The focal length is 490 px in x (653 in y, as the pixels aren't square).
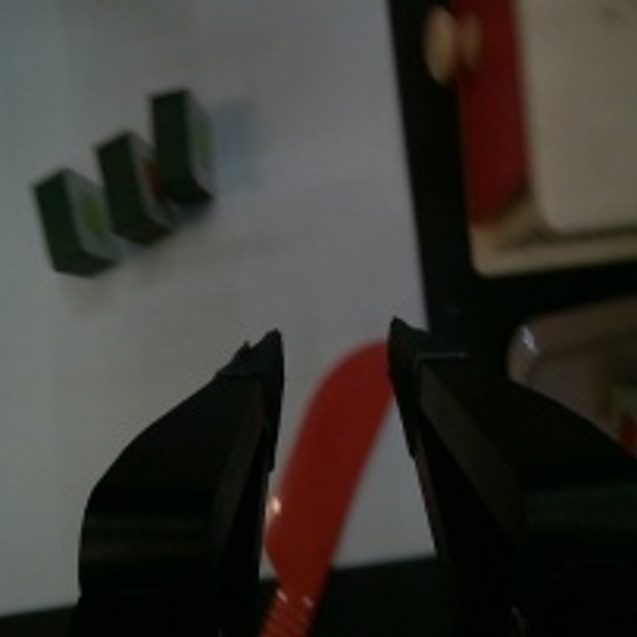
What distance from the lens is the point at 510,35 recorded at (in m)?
0.171

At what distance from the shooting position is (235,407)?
3.96 inches

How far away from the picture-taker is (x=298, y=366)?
0.872ft

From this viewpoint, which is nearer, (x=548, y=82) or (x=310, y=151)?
(x=548, y=82)

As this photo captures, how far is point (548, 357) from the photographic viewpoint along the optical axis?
0.827ft

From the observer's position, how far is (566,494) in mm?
73

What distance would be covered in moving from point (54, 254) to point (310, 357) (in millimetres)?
137

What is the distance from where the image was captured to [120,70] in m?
0.275

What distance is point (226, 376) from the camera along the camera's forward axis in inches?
4.50

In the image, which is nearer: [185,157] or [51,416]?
[185,157]

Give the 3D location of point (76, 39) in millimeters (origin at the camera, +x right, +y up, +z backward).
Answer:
(-142, 122, -277)

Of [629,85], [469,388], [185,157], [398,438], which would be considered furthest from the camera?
[398,438]

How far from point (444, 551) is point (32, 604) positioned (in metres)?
0.269

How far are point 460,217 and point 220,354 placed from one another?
0.142 m

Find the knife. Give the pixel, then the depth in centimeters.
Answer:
(326, 488), 26.1 centimeters

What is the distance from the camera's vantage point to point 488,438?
0.084m

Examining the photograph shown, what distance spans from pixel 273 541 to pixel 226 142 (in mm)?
165

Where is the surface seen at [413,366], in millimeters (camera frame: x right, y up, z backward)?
(23, -9, -120)
